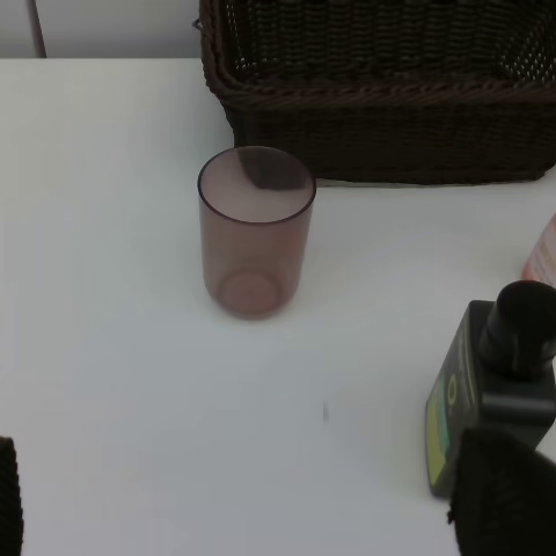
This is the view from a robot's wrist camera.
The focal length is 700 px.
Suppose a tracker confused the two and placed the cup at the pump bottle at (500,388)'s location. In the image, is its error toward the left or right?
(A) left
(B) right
(B) right
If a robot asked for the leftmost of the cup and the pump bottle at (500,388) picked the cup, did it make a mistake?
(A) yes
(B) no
(B) no
